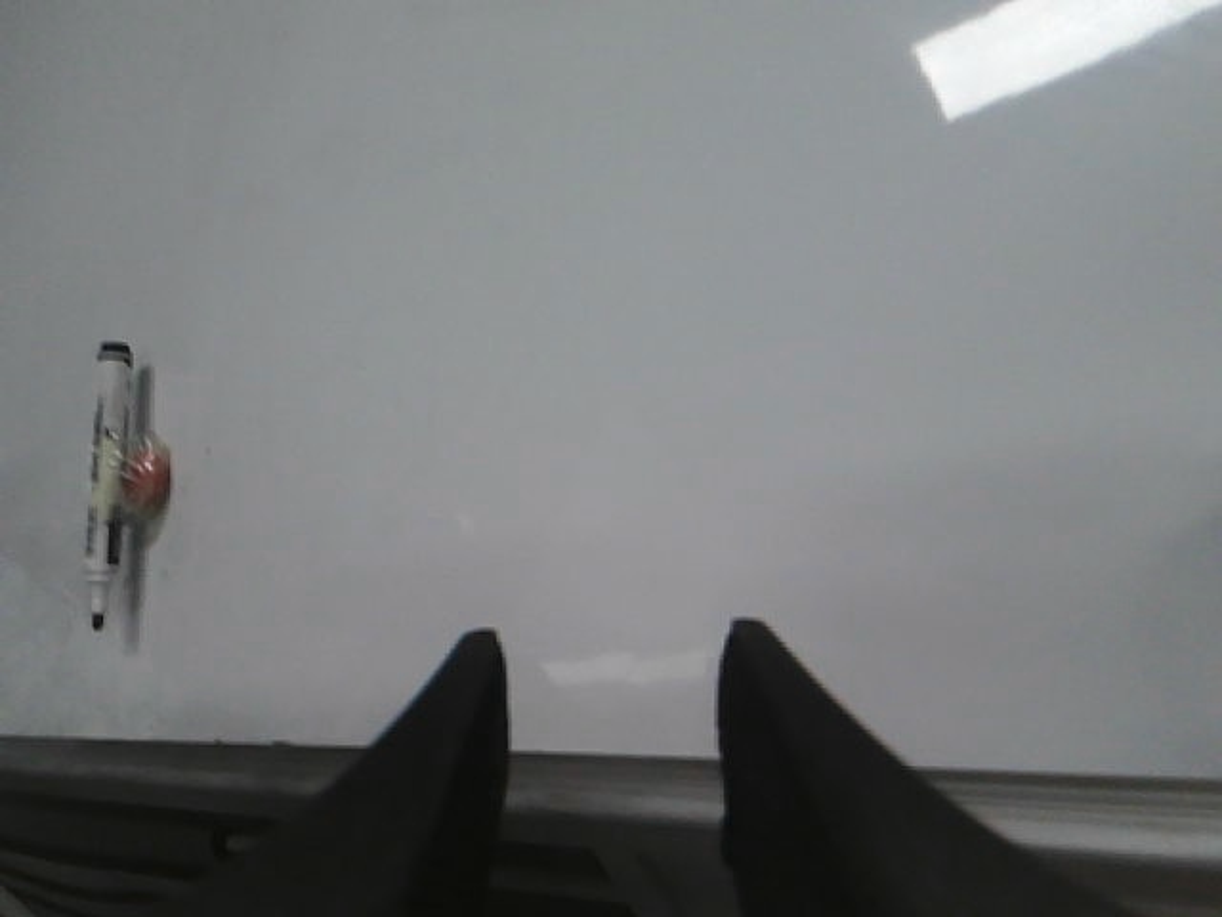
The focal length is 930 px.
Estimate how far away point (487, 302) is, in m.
0.35
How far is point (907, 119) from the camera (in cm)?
27.1
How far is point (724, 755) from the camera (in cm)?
13.4
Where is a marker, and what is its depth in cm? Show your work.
Pixel: (107, 480)
Endpoints: (99, 629), (114, 343)
Apparent size = √((114 - 99)² + (629 - 343)²) = 286 px
Actual size ≈ 13.9 cm
Distance = focal length × actual size / apparent size = 930 × 13.9 / 286 = 45.2 cm
